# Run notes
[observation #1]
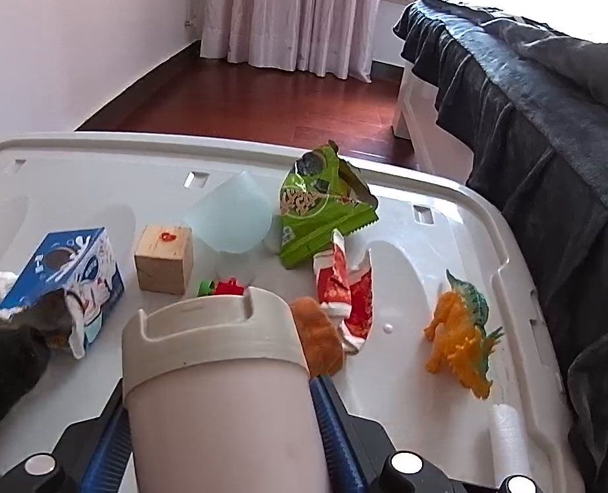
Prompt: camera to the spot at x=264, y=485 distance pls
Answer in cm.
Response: 6.7 centimeters.

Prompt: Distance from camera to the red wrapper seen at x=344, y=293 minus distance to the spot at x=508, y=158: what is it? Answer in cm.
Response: -19.2 centimeters.

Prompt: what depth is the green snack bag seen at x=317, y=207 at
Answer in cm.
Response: 31.5 centimeters.

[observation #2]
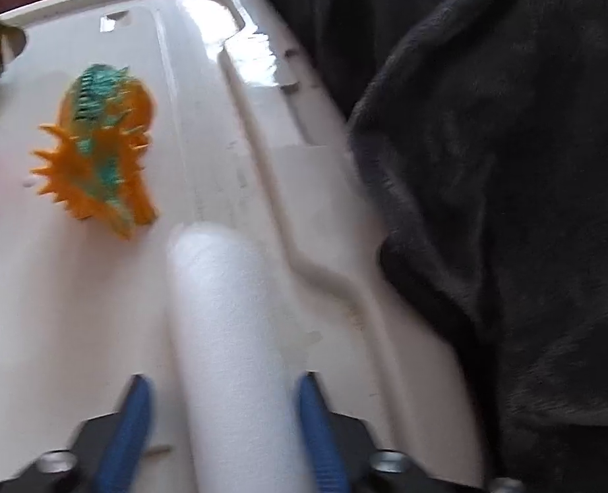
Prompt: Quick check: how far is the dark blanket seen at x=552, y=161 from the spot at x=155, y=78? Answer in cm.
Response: 19.5 centimeters.

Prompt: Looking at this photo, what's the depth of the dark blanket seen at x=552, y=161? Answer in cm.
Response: 9.7 centimeters.

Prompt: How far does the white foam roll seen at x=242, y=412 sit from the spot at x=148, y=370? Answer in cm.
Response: 4.0 centimeters.

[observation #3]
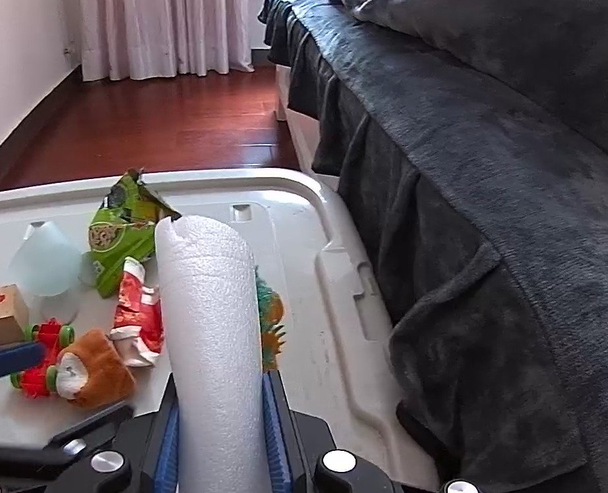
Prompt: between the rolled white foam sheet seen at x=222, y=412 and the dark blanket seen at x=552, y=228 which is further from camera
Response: The dark blanket.

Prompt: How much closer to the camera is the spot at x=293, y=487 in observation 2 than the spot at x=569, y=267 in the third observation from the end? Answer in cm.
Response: 20.2 centimeters.

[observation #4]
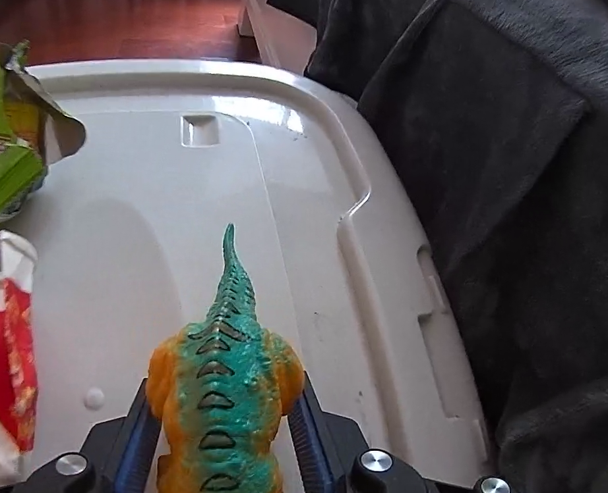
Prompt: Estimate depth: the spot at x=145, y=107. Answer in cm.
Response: 21.6 centimeters.

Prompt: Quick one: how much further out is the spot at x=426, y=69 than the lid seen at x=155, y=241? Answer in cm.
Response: 4.9 centimeters.

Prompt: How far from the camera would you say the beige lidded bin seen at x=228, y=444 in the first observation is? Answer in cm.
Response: 7.1 centimeters.

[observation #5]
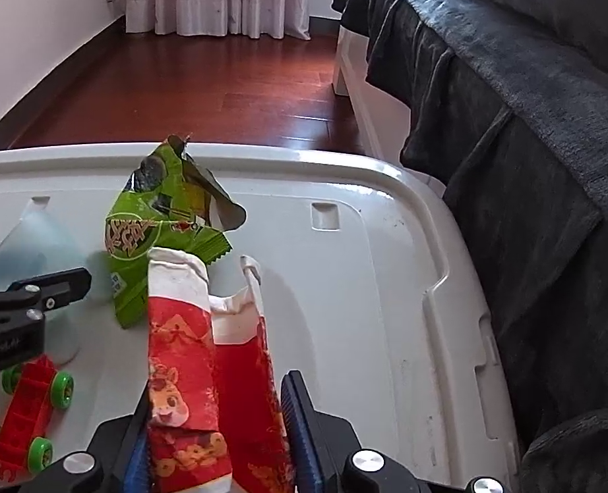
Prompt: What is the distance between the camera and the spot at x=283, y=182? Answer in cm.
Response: 31.6 centimeters.

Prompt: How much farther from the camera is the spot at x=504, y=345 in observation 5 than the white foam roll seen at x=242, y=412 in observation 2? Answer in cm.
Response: 13.0 centimeters.

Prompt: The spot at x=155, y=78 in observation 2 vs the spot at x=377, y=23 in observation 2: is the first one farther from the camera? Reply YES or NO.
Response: YES.

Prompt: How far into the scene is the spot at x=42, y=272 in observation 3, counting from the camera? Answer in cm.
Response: 27.7 centimeters.

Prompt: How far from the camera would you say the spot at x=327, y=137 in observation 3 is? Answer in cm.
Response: 50.9 centimeters.

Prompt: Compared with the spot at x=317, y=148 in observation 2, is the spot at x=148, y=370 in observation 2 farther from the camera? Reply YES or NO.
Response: NO.

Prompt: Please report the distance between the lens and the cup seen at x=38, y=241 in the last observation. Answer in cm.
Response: 17.8 centimeters.

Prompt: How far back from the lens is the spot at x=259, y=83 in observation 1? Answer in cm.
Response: 165.6 centimeters.

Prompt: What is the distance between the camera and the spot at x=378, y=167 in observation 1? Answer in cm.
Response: 43.5 centimeters.

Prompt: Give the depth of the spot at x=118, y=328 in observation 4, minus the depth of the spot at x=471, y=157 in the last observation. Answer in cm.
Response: -15.9 centimeters.

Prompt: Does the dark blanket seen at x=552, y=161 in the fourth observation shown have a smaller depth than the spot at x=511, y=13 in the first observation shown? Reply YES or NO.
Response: YES.

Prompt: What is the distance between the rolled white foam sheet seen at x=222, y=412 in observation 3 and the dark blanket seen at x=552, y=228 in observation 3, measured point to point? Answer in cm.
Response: 20.2 centimeters.

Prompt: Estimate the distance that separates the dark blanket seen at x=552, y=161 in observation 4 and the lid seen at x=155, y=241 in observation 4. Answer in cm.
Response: 16.5 centimeters.

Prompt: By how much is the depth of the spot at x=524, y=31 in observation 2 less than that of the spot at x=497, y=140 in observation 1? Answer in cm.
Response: 38.2 centimeters.

